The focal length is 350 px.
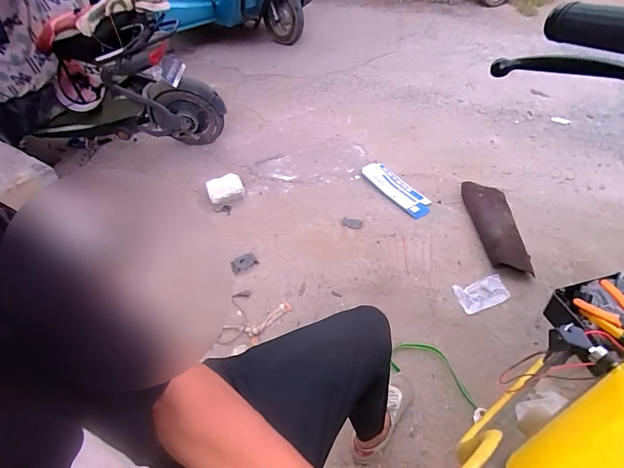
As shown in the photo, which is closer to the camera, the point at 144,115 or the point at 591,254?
the point at 591,254

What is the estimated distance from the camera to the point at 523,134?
203.4cm

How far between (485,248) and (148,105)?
1641 mm

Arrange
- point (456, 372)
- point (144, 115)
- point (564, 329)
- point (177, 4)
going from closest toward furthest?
point (564, 329)
point (456, 372)
point (144, 115)
point (177, 4)

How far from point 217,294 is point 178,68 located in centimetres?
102.7

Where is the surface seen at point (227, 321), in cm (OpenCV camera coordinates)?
(-29.1, 30.2, 120.3)

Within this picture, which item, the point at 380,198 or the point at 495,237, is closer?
the point at 495,237

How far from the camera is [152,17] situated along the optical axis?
4.523 ft

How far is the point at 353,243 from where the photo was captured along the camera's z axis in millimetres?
1459

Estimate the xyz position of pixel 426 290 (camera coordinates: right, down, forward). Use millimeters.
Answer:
(425, 208, 1288)

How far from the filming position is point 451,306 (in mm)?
1239

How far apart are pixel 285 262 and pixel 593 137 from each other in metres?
1.912

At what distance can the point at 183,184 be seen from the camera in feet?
5.520

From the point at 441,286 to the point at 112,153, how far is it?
5.772ft

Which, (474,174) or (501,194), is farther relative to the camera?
(474,174)

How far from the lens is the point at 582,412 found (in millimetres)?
345

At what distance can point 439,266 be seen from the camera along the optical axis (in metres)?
1.374

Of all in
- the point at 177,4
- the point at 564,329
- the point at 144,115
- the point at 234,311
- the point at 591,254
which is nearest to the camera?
the point at 564,329

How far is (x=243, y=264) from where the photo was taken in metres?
1.358

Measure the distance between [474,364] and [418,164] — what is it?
1.076 m

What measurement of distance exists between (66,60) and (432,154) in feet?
5.815

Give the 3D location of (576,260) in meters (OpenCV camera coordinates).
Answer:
(1.059, 0.105, 1.391)

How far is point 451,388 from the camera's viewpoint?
1052 mm
